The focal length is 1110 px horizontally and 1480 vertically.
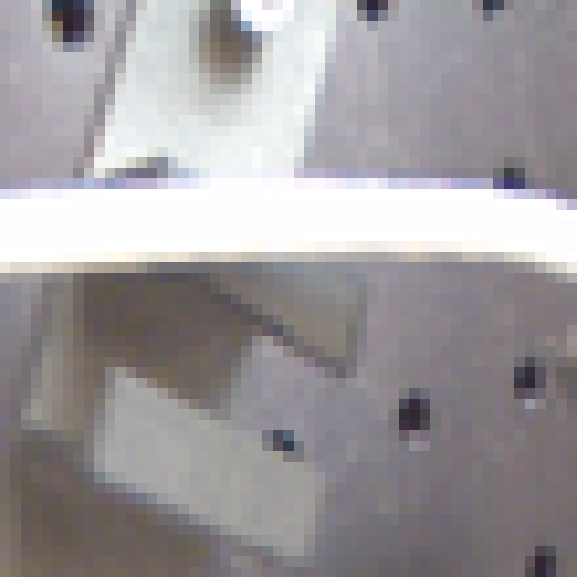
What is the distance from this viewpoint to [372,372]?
0.17 meters

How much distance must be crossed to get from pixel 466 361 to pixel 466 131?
1.11 inches

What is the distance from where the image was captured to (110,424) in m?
0.11

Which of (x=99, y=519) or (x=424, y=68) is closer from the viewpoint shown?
(x=99, y=519)

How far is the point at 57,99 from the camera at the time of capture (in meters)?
0.14

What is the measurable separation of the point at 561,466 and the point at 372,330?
0.144 feet

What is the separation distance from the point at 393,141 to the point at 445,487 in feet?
0.14

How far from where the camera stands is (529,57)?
0.607 ft

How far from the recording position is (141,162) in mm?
134

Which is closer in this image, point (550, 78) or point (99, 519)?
point (99, 519)

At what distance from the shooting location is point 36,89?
140 mm

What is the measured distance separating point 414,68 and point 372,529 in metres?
0.05

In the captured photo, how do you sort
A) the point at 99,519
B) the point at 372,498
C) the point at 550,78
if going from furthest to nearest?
the point at 550,78 → the point at 372,498 → the point at 99,519

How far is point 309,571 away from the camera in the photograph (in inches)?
6.29

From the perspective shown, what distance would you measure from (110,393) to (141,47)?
4.4cm

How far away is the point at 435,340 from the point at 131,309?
0.05 m

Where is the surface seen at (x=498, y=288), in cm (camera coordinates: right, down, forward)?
(3.4, 0.0, 18.0)

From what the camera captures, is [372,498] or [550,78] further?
[550,78]

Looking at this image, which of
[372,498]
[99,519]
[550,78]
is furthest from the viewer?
[550,78]

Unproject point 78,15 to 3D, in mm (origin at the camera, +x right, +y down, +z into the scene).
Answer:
(-29, -28, 150)

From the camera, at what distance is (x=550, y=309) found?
0.610ft

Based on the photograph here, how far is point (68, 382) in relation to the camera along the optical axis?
0.446ft

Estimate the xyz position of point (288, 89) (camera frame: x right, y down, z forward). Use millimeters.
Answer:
(0, -21, 155)
